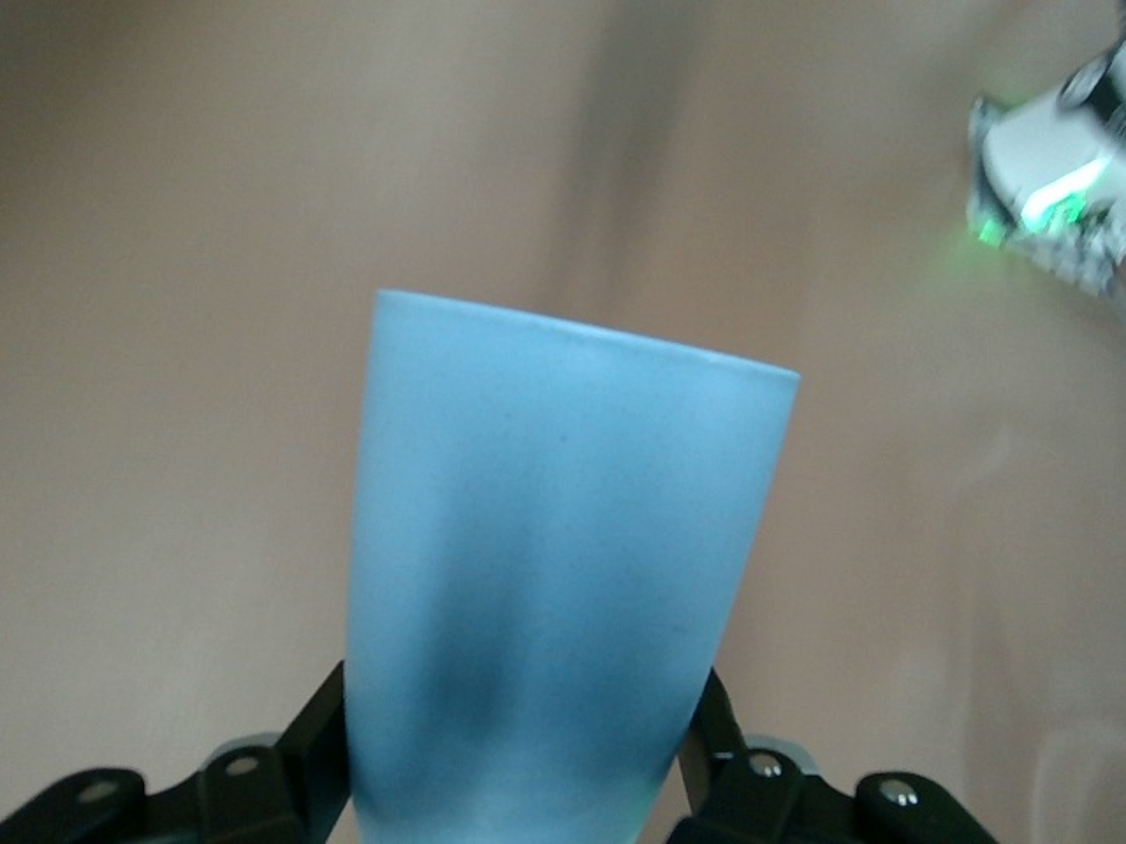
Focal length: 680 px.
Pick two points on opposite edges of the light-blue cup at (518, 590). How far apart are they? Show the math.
True span ~ 6.2 cm
Edges: (353, 561), (724, 626)
Apparent span = sqrt((724 - 353)**2 + (626 - 561)**2) = 377 px
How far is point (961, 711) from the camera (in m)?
0.581
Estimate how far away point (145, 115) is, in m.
0.494
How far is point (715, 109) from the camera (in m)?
0.680
